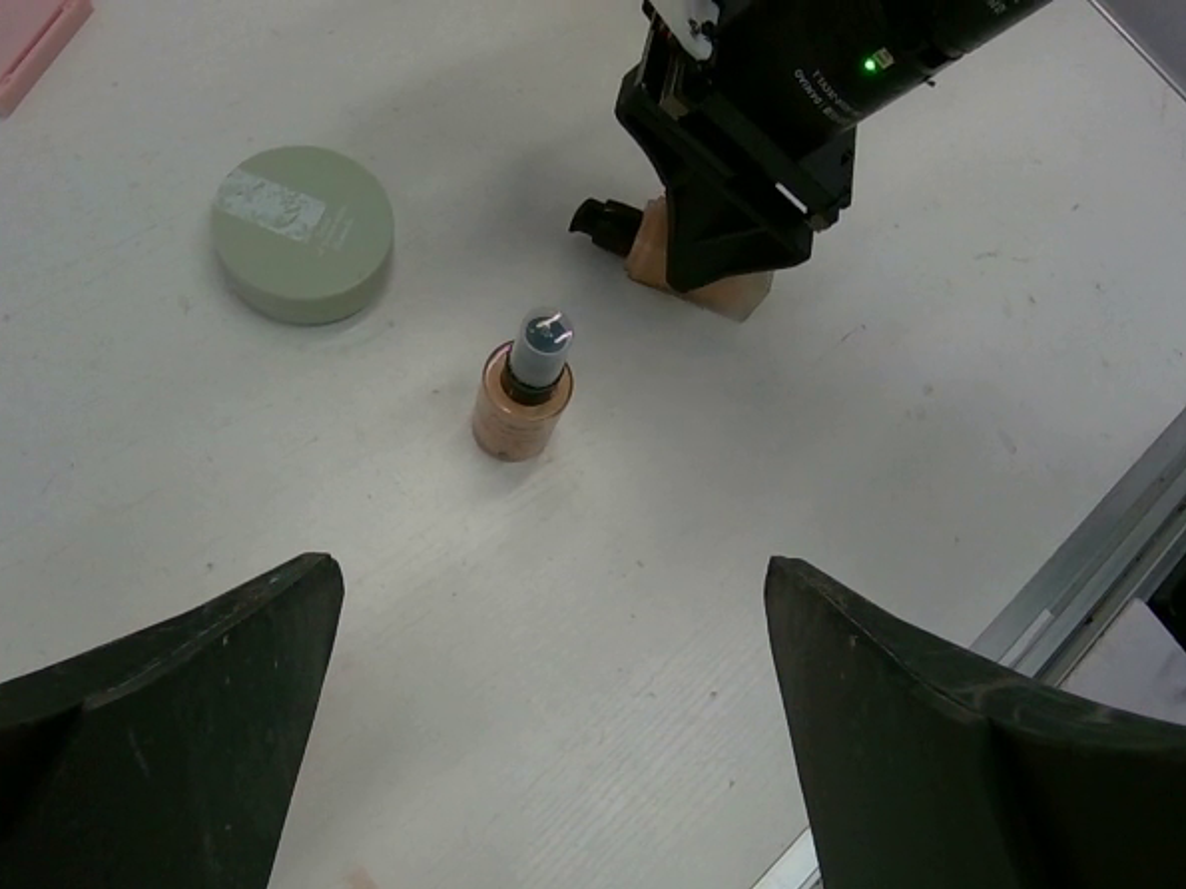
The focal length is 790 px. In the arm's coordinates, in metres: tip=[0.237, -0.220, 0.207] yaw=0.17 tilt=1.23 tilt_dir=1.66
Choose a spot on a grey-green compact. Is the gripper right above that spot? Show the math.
Grey-green compact: pixel (303, 234)
Where the gripper would land: (461, 674)
Gap right in the picture ≈ -0.081 m
Gap up in the picture ≈ 0.178 m
Picture right, in the arm's axes = (cos(yaw), sin(yaw)) = (cos(0.17), sin(0.17)) = (0.986, 0.169)
Picture up, in the arm's axes = (-sin(yaw), cos(yaw)) = (-0.169, 0.986)
Move = gap right × picture right + gap up × picture up = -0.081 × (0.986, 0.169) + 0.178 × (-0.169, 0.986) = (-0.110, 0.162) m
Goal = tip + move = (0.237, -0.220) + (-0.110, 0.162) = (0.127, -0.058) m
Length of the move = √((-0.110)² + 0.162²) = 0.196 m
Lined up (within 0.02 m)? 0.196 ≥ 0.02, so no
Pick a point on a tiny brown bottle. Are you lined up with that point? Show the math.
Tiny brown bottle: pixel (523, 391)
Where the gripper would land: (461, 674)
Gap right in the picture ≈ 0.012 m
Gap up in the picture ≈ 0.099 m
Picture right, in the arm's axes = (cos(yaw), sin(yaw)) = (cos(0.17), sin(0.17)) = (0.986, 0.169)
Picture up, in the arm's axes = (-sin(yaw), cos(yaw)) = (-0.169, 0.986)
Move = gap right × picture right + gap up × picture up = 0.012 × (0.986, 0.169) + 0.099 × (-0.169, 0.986) = (-0.005, 0.100) m
Goal = tip + move = (0.237, -0.220) + (-0.005, 0.100) = (0.232, -0.120) m
Length of the move = √((-0.005)² + 0.100²) = 0.100 m
Lined up (within 0.02 m)? 0.100 ≥ 0.02, so no
